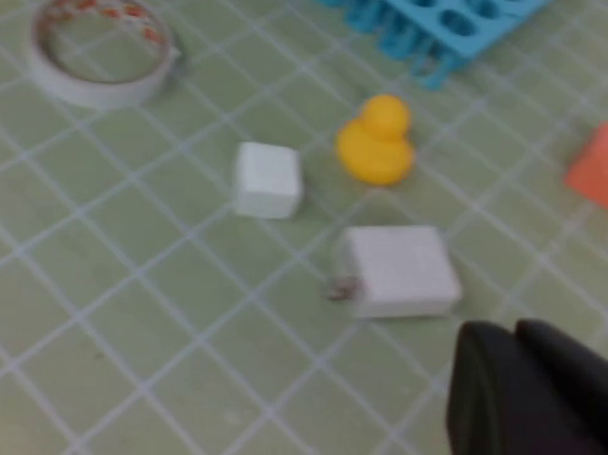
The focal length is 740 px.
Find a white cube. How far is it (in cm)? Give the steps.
Pixel: (267, 183)
Edge pixels: (268, 145), (268, 218)
Size in pixels = 218 - 145 = 73 px
Physical size ≈ 4.3 cm
Distance = focal length * physical size / size in pixels = 740 * 4.3 / 73 = 43.6 cm
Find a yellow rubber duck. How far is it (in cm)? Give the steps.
Pixel: (374, 146)
Edge pixels: (352, 174), (409, 115)
Size in pixels = sqrt((409 - 352)^2 + (174 - 115)^2) = 82 px
Physical size ≈ 5.1 cm
Distance = focal length * physical size / size in pixels = 740 * 5.1 / 82 = 46.0 cm
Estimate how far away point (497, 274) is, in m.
0.458
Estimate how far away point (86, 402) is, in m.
0.360
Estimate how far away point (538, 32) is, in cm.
61.5
